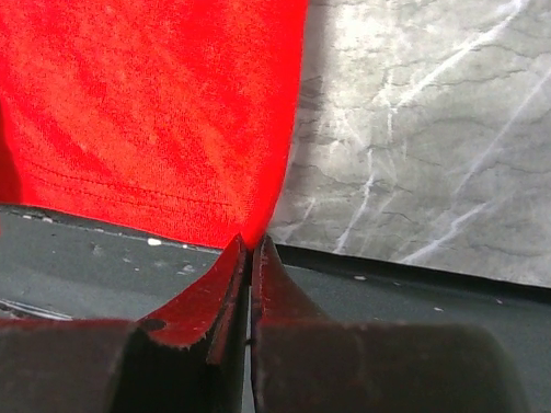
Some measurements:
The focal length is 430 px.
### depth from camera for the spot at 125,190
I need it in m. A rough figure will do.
0.15 m

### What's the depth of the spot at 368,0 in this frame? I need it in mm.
94 mm

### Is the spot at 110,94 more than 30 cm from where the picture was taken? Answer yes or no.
no

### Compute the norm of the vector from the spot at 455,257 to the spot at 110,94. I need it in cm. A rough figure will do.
11 cm

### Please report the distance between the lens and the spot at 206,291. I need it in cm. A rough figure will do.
10 cm

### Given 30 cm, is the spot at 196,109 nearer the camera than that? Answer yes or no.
yes

